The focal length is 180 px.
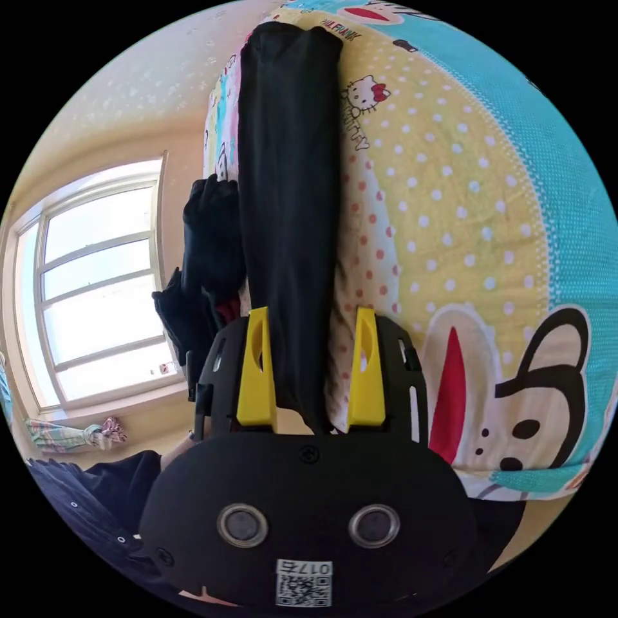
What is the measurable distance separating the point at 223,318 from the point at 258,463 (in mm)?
486

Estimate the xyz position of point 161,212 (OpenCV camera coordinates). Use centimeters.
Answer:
(-107.3, -75.8, 91.1)

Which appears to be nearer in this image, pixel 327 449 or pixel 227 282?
pixel 327 449

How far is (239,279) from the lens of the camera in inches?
15.52

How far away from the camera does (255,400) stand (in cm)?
6.6

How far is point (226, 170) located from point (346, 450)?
557mm

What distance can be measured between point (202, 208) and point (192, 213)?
24 millimetres

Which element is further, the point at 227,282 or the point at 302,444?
the point at 227,282

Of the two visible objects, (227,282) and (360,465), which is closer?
(360,465)

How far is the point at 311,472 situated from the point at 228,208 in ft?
1.405

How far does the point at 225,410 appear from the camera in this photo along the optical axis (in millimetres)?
62

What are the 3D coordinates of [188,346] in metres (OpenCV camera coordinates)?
(-0.363, 0.089, 0.467)

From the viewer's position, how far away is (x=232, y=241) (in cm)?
33.9

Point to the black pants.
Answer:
[286, 212]

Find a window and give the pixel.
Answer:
(96, 289)

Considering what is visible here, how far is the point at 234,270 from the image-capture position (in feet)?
1.223

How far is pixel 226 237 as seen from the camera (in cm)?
33.4

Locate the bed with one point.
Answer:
[463,212]

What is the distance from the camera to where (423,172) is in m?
0.075

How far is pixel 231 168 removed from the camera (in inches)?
12.56
